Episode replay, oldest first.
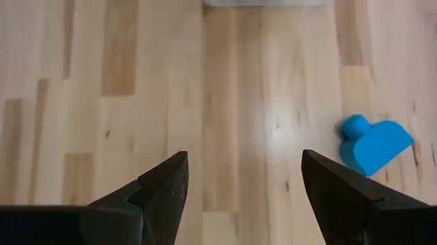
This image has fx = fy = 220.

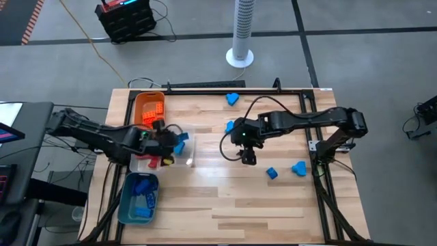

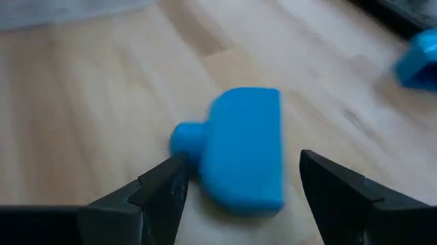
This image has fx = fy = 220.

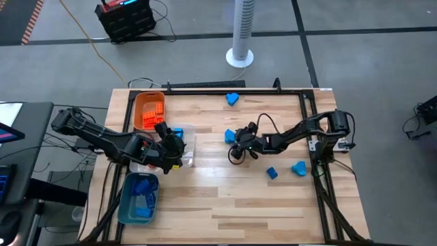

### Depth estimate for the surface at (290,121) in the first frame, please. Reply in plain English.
The surface at (290,121) in the first frame lies at roughly 26.9 cm from the camera.

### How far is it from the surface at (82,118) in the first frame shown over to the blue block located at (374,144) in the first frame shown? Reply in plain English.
The Euclidean distance from the surface at (82,118) in the first frame shown to the blue block located at (374,144) in the first frame shown measures 34.6 cm.

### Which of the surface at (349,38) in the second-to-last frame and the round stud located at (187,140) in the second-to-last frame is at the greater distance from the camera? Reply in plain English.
Seen from the camera, of the surface at (349,38) in the second-to-last frame and the round stud located at (187,140) in the second-to-last frame the further one is the surface at (349,38) in the second-to-last frame.

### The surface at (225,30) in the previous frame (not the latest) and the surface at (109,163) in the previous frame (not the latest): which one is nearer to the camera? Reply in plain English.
Depth-wise, of the surface at (225,30) in the previous frame (not the latest) and the surface at (109,163) in the previous frame (not the latest), the nearer is the surface at (109,163) in the previous frame (not the latest).

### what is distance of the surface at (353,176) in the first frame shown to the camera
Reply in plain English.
The surface at (353,176) in the first frame shown has a depth from the camera of 7.6 cm.

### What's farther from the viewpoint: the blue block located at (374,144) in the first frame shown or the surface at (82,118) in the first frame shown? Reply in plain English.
Of the blue block located at (374,144) in the first frame shown and the surface at (82,118) in the first frame shown, the one farther from the camera is the surface at (82,118) in the first frame shown.

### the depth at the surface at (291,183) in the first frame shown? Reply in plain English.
The camera's distance to the surface at (291,183) in the first frame shown comes out to 26.0 cm.

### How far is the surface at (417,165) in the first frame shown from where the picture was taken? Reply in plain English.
The range from the camera to the surface at (417,165) in the first frame shown is 25.6 cm.

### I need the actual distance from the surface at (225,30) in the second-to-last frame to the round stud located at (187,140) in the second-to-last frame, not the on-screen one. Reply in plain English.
distance from the surface at (225,30) in the second-to-last frame to the round stud located at (187,140) in the second-to-last frame is roughly 14.4 cm

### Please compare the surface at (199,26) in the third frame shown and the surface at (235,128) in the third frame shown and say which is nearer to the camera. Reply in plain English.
Depth-wise, of the surface at (199,26) in the third frame shown and the surface at (235,128) in the third frame shown, the nearer is the surface at (235,128) in the third frame shown.

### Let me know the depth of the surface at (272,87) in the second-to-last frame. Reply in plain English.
The range from the camera to the surface at (272,87) in the second-to-last frame is 18.1 cm.

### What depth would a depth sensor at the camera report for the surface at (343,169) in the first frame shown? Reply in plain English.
Along the camera's viewing axis, the surface at (343,169) in the first frame shown is 8.3 cm out.

